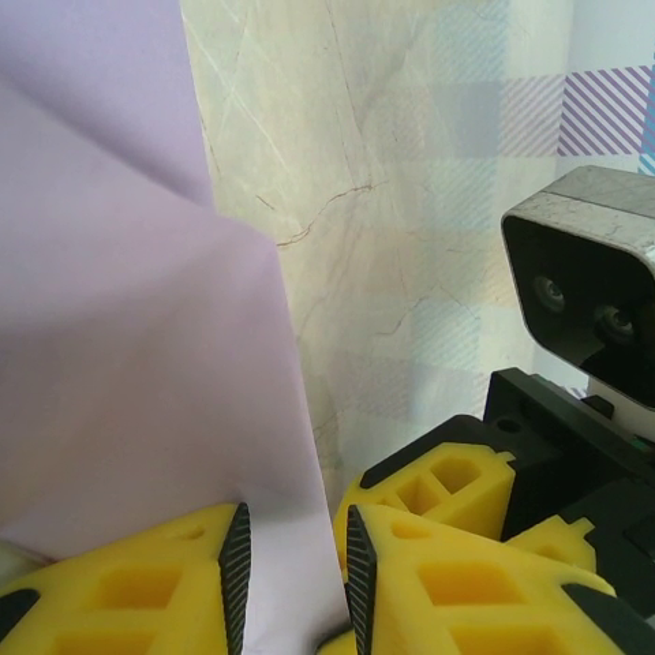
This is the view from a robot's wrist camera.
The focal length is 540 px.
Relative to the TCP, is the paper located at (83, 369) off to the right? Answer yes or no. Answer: no
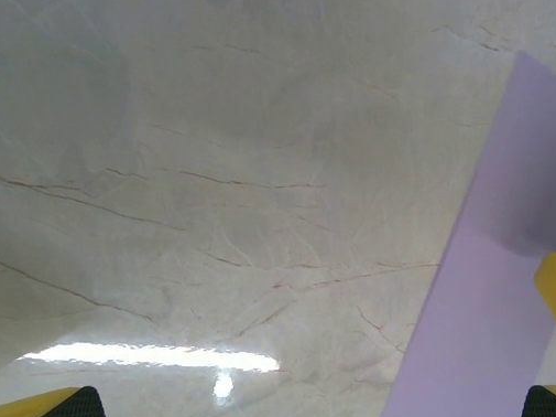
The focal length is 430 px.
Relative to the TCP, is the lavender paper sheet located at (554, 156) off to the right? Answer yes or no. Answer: yes
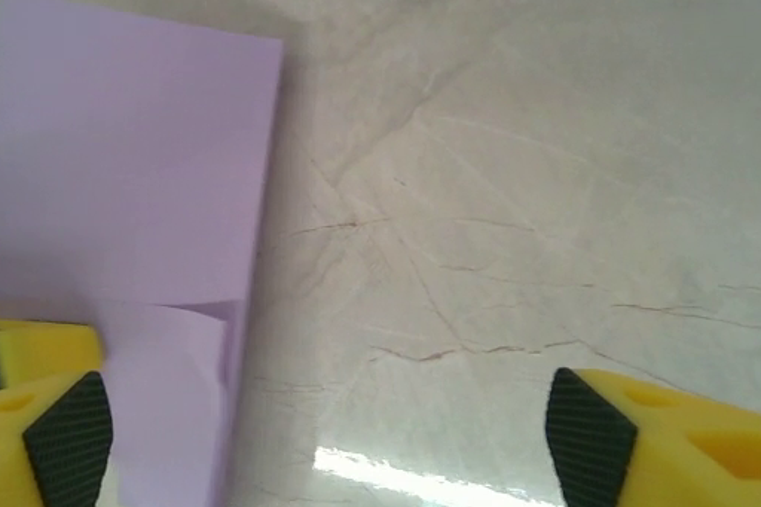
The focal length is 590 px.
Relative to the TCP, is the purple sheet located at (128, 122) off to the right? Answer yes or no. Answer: no
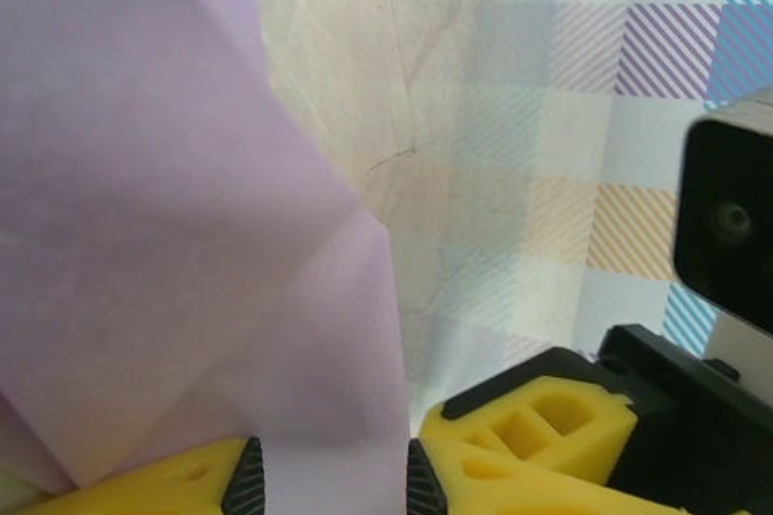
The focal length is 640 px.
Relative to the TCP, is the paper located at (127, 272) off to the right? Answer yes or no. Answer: no
